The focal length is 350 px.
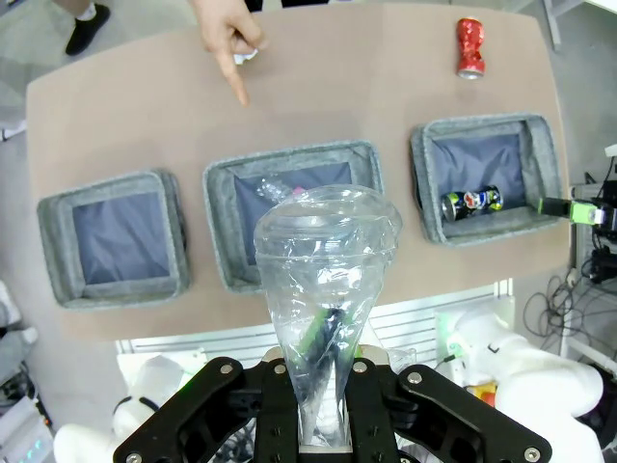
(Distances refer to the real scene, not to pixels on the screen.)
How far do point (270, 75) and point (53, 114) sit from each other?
47.6 centimetres

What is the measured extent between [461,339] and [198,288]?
2.038 ft

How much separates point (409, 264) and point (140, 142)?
0.565m

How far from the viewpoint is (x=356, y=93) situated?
604 mm

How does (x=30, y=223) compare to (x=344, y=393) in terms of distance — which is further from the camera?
(x=30, y=223)

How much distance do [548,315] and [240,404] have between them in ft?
7.028

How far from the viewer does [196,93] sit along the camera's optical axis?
58.7 centimetres

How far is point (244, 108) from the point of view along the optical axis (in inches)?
23.49

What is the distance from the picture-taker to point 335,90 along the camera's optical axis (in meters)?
0.601

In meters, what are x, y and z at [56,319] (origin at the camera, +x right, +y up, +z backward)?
(-1.398, -0.457, -1.523)

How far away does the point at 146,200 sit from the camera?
1.972ft

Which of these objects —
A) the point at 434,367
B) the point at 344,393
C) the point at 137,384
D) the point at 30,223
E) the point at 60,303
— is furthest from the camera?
the point at 30,223

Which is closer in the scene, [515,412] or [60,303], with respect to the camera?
[515,412]

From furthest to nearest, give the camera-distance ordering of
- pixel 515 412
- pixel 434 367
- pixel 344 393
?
1. pixel 434 367
2. pixel 515 412
3. pixel 344 393

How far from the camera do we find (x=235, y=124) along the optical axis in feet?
1.968

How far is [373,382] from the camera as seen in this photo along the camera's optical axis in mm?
100

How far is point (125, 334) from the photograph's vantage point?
0.638m

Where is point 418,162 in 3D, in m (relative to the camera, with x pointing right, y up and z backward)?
(0.190, 0.130, -0.590)

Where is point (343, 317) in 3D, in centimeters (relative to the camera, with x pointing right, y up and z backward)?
(1.0, -2.4, -10.3)

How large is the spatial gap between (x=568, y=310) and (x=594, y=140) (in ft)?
3.383

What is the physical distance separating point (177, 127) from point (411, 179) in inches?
17.49

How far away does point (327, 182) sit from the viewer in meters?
0.615

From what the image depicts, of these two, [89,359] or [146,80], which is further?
[89,359]
